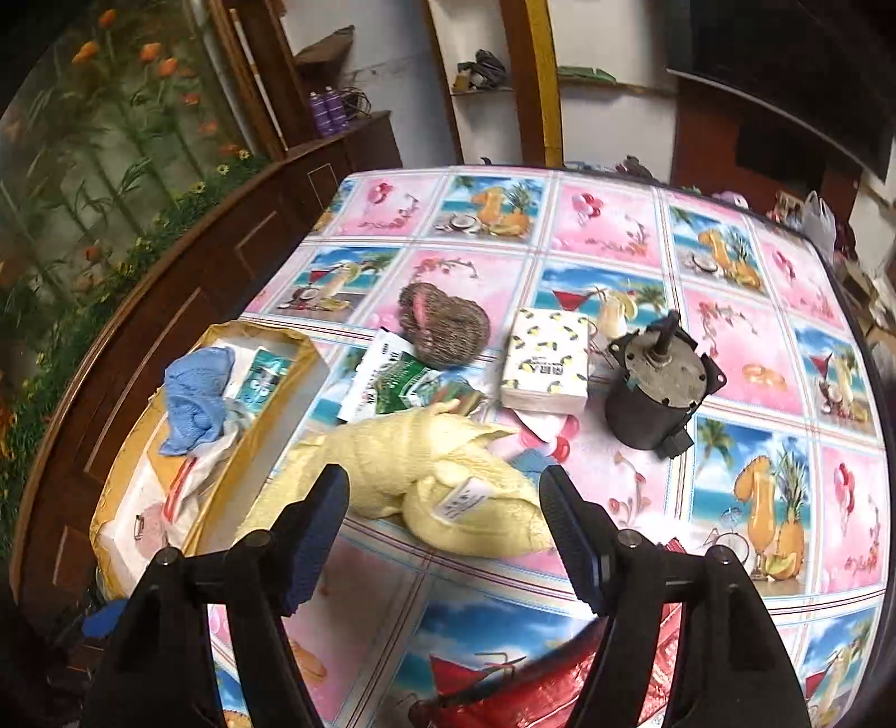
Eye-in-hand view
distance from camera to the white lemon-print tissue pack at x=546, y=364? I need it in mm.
205 mm
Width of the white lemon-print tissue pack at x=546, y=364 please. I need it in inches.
2.1 in
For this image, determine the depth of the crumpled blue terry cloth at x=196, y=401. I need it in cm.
22.5 cm
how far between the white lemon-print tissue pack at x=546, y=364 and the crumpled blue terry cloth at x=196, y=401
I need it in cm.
26.3 cm
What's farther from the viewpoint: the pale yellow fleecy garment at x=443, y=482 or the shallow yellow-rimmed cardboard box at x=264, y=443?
the shallow yellow-rimmed cardboard box
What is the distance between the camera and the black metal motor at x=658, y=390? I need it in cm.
15.9 cm
